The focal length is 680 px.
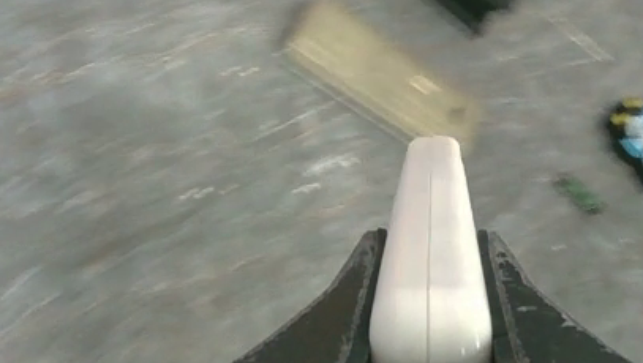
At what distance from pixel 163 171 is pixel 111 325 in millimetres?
79

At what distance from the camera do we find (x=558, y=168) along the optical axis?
0.483 meters

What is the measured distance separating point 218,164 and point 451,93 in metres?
0.153

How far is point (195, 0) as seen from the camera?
40.0 cm

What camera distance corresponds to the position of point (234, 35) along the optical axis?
404mm

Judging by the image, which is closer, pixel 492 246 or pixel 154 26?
pixel 492 246

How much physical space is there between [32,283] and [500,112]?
307 mm

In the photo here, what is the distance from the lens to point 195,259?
358mm

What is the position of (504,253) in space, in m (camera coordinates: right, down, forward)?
(0.034, 0.013, 0.123)

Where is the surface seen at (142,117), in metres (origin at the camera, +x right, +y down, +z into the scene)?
(-0.089, -0.033, 0.368)

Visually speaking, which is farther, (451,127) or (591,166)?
(591,166)

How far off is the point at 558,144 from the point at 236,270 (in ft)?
0.864

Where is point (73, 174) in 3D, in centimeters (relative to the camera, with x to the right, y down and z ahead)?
(-11.4, -0.4, 34.7)

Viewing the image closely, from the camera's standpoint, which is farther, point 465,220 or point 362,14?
point 362,14

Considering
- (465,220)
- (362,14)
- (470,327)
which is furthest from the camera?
(362,14)

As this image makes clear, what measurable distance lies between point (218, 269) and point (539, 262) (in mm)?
218

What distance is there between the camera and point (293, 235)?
15.07 inches

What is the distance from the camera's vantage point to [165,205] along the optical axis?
1.180 ft

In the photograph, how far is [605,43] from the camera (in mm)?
552

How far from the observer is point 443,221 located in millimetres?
123

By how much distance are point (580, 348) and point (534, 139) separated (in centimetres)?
42.4

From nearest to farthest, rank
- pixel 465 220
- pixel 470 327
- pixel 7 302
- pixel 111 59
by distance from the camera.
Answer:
pixel 470 327
pixel 465 220
pixel 7 302
pixel 111 59

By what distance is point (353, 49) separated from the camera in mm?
411
